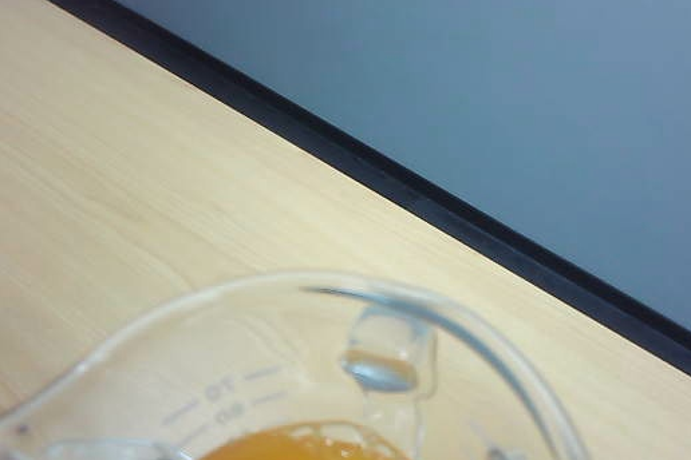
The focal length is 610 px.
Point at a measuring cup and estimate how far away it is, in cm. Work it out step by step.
Pixel: (439, 416)
Opposite edges: (7, 413), (564, 413)
Size in pixels = 564 − 7 = 557 px
Physical size ≈ 35.4 cm
Distance = focal length × physical size / size in pixels = 610 × 35.4 / 557 = 38.8 cm
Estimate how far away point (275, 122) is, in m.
1.999
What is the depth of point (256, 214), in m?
0.527
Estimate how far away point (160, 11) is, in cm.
208.0
